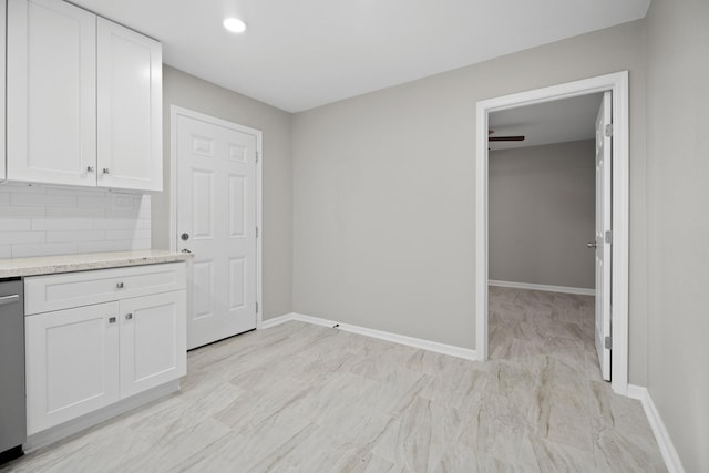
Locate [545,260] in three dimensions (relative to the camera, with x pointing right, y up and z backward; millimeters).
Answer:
(3402, -434, -6039)

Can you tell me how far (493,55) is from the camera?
271 cm

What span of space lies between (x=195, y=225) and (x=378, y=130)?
1.96 m

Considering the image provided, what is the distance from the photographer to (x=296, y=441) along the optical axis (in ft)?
5.91

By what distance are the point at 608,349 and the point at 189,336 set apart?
10.8 feet

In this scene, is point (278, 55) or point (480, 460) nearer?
point (480, 460)

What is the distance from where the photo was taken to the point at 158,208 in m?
2.82

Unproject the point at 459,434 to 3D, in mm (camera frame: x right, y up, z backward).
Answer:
(575, -1088, -1861)

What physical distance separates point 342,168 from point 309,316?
1732mm

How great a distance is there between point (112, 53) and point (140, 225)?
1.20m

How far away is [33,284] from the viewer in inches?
65.0

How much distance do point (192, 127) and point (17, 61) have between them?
1252 millimetres

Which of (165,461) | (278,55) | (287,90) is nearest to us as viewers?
(165,461)

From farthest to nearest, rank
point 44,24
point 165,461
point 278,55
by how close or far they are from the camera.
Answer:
1. point 278,55
2. point 44,24
3. point 165,461

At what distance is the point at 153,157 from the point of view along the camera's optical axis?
243 centimetres

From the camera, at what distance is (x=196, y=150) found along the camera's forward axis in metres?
3.09

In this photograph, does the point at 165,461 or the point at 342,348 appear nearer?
the point at 165,461

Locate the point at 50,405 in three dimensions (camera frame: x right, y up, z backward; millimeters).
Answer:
(-1528, -852, -1704)

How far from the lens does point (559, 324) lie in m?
3.95

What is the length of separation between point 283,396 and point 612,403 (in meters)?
2.11

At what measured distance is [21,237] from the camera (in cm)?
210

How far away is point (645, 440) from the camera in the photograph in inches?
70.4

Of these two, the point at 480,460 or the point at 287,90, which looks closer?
the point at 480,460
